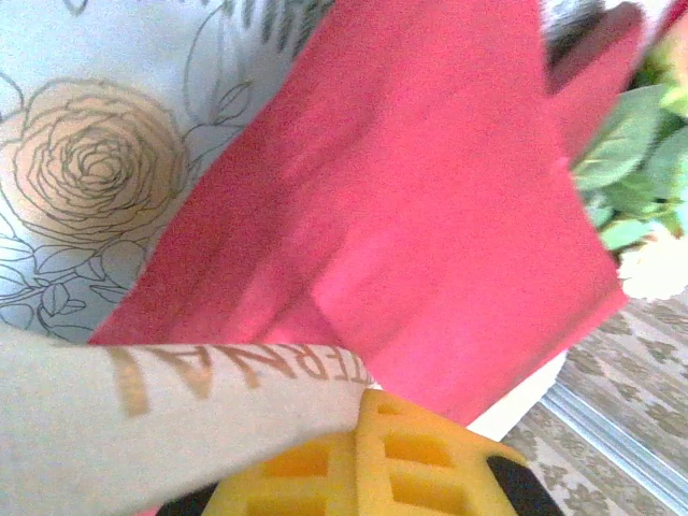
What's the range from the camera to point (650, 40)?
Approximately 9.1 inches.

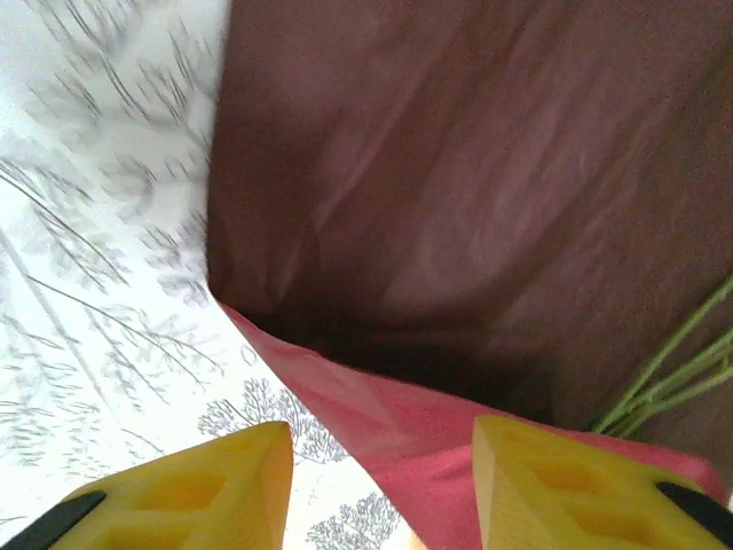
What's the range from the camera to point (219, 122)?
Approximately 5.3 inches.

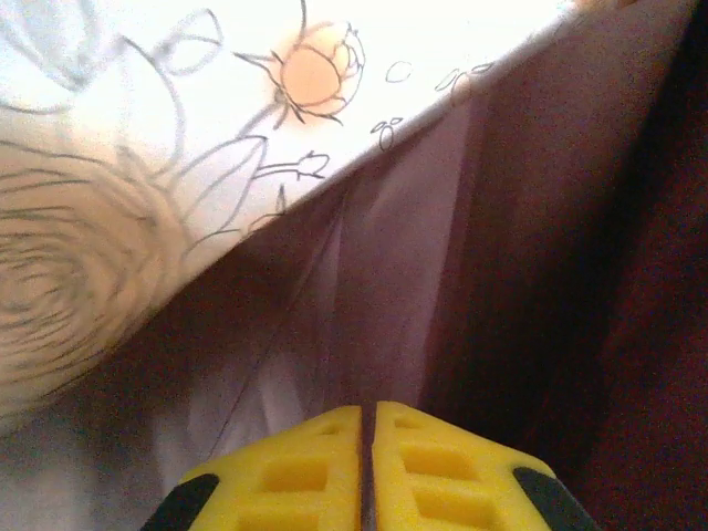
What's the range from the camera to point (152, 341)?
Approximately 3.1 inches.

